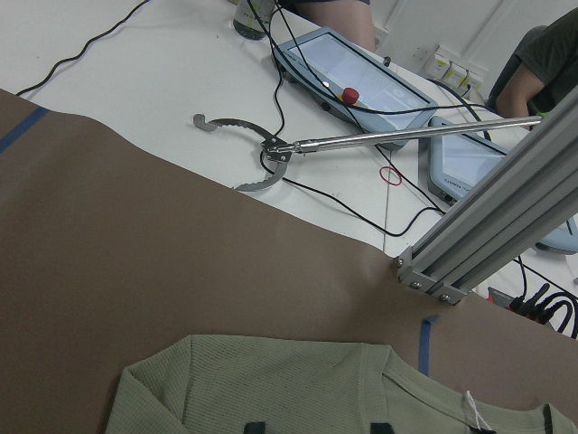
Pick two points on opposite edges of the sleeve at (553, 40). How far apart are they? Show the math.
Real size ≈ 11.0 cm
Edge pixels: (545, 30), (568, 60)
Size in pixels = √((568 - 545)² + (60 - 30)²) = 38 px
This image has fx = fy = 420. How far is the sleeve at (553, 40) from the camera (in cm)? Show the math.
Depth = focal length · real size / size in pixels = 420 · 11.0 / 38 = 121.6 cm
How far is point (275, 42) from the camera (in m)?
0.819
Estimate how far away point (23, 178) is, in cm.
33.1
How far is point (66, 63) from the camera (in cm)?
57.5
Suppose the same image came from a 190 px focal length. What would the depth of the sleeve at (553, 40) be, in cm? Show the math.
Depth = focal length · real size / size in pixels = 190 · 11.0 / 38 = 55.0 cm
